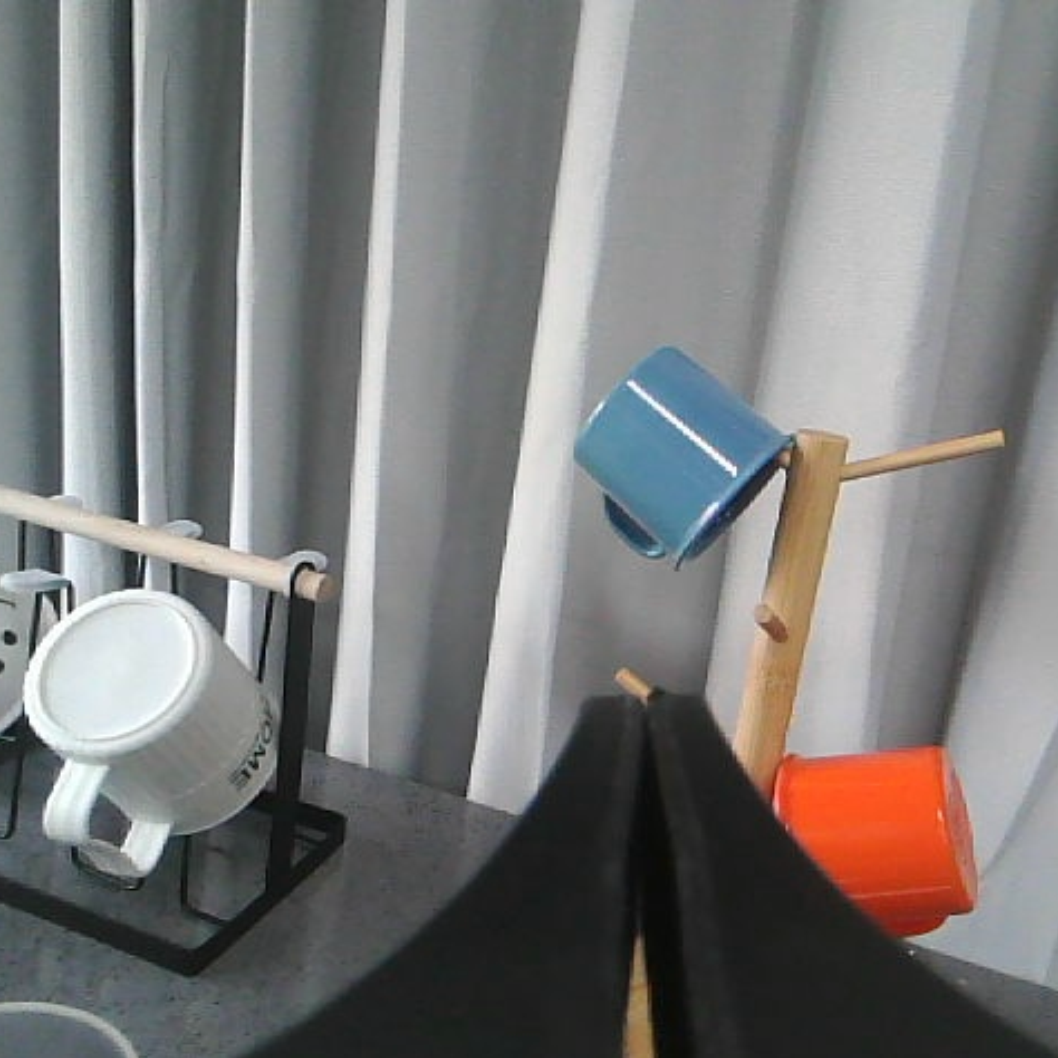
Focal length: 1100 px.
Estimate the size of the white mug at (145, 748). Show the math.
Real size ≈ 11.4 cm
Edges: (49, 631), (209, 827)
Apparent size = sqrt((209 - 49)^2 + (827 - 631)^2) = 253 px
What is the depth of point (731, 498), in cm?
42.1
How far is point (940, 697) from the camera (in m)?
0.599
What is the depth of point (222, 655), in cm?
48.0
